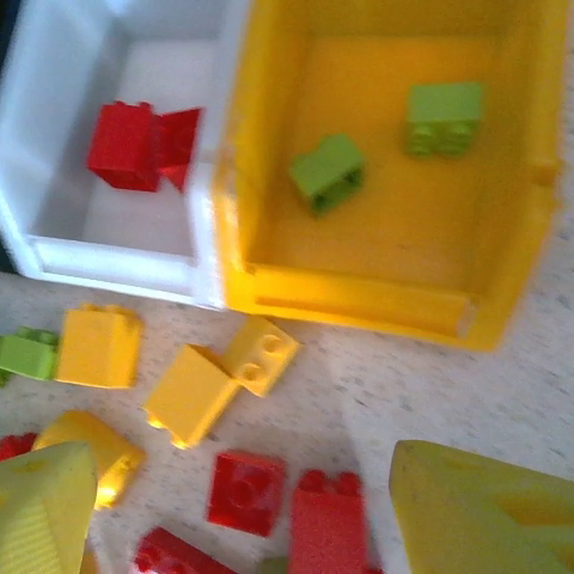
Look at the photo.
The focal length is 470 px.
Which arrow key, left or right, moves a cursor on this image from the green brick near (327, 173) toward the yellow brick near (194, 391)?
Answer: left
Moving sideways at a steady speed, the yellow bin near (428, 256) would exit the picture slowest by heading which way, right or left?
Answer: left
